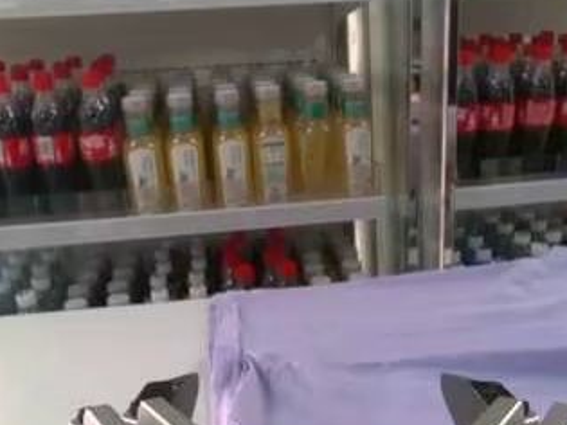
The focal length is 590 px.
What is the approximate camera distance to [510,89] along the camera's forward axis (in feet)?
3.442

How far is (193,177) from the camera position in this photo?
1009 millimetres

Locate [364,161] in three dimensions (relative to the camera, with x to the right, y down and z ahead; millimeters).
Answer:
(141, -88, 1032)

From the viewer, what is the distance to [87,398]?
375mm

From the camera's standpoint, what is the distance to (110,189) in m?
1.008

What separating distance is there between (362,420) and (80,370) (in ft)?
0.652

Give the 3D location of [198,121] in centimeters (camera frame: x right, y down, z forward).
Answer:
(-14.5, -15.4, 101.9)

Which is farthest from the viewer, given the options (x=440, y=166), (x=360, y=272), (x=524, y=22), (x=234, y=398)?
(x=524, y=22)

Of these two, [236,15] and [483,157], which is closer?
[483,157]

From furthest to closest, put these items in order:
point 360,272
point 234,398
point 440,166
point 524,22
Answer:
point 524,22
point 360,272
point 440,166
point 234,398

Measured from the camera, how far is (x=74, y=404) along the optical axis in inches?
14.61

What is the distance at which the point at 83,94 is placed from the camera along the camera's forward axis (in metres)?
0.959

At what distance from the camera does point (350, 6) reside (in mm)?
1242

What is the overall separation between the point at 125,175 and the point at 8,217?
0.687 ft

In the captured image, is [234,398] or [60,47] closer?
[234,398]

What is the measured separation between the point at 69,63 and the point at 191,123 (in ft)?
0.962

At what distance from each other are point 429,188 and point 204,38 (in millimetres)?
617

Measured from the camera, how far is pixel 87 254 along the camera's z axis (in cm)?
123.7

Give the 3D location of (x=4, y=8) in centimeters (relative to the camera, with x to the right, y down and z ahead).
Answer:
(-42.7, -31.2, 91.8)

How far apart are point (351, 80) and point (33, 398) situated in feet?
2.581

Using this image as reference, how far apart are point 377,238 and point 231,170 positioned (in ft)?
1.072

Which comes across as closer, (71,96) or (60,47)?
(71,96)

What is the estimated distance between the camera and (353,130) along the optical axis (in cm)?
102.2
